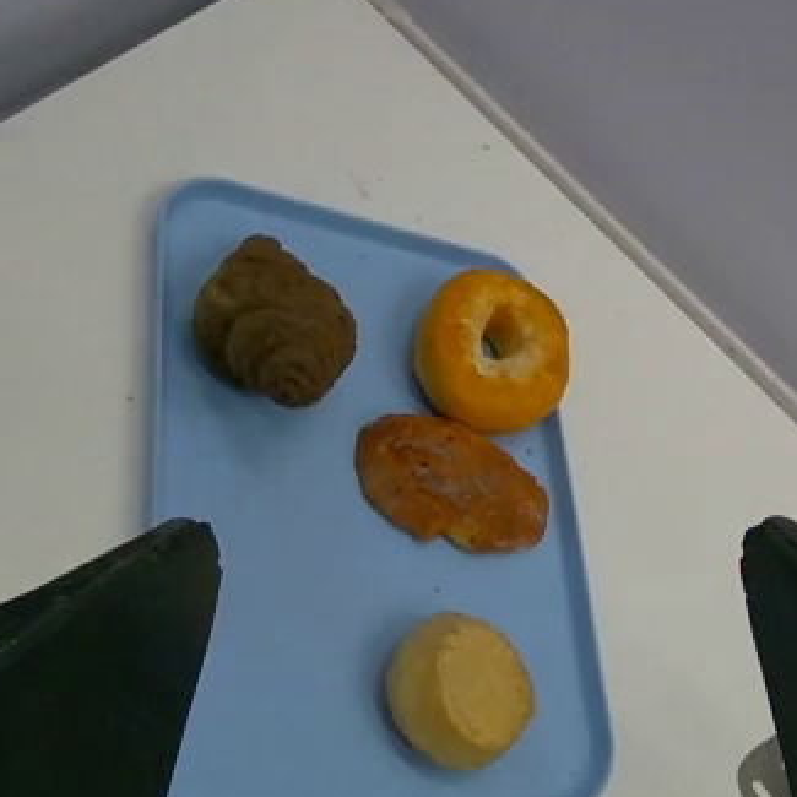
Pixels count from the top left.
Input: The brown croissant-shaped bread near [273, 324], left or right of the fingertips, and how much?
1: 10 centimeters to the right
2: 10 centimeters to the left
Output: 2
Input: The light blue tray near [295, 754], left or right of the fingertips, and how much?
1: 8 centimeters to the right
2: 8 centimeters to the left
Output: 2
Input: remaining TCP advance to the light blue tray?
1: 6 centimeters
2: 13 centimeters
Output: 1
Input: How far forward of the tool tip is the orange bagel, along the tool axis?
1: 27 centimeters
2: 59 centimeters
Output: 1
